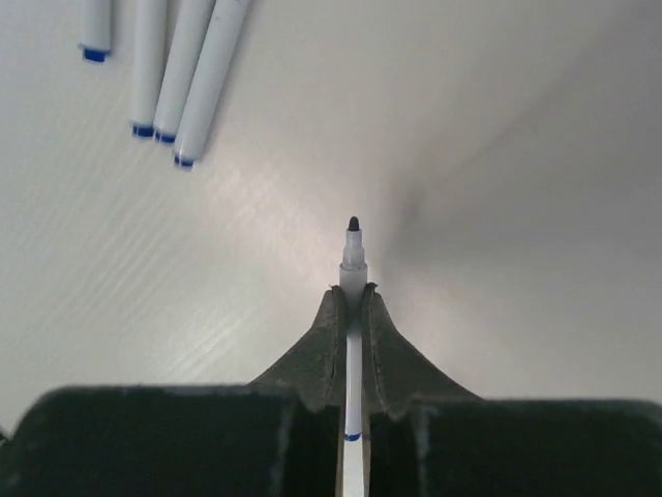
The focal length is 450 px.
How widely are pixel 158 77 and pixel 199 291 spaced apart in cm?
8.7

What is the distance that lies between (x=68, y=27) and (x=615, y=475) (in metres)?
0.207

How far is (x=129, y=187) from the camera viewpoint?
0.617 feet

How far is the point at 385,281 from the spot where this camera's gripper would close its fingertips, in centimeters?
2.2

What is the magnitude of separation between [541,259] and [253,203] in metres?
0.105

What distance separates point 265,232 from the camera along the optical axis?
0.175 metres

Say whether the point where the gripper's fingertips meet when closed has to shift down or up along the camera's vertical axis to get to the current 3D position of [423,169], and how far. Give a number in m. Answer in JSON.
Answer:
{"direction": "up", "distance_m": 0.043}

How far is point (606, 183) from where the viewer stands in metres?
0.130

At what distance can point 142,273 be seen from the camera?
203mm

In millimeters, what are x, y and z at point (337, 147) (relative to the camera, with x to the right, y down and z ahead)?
(3, -35, 154)

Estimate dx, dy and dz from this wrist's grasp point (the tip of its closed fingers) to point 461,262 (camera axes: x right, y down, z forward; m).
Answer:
(0.038, -0.012, 0.005)

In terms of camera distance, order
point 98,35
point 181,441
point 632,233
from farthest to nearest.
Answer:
point 98,35
point 632,233
point 181,441

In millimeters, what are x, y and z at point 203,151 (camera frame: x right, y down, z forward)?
(-47, -36, 169)

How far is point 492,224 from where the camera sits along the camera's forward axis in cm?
14.6

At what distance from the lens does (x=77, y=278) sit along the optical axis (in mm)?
217

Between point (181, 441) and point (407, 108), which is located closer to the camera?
point (181, 441)

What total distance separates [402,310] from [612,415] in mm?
138

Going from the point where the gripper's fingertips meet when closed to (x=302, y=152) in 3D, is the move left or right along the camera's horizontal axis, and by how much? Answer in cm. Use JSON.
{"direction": "left", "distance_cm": 1.8}

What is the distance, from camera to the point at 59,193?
201 mm

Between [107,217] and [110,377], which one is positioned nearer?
[107,217]

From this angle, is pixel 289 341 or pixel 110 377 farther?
pixel 110 377

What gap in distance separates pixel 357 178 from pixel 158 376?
0.478 ft

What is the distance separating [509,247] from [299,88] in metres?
0.089

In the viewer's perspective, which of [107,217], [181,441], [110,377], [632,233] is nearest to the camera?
[181,441]

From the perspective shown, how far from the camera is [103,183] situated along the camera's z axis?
19.2 cm

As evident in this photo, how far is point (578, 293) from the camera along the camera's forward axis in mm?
145

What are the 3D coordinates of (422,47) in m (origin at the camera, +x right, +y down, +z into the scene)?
(0.028, -0.061, 0.134)
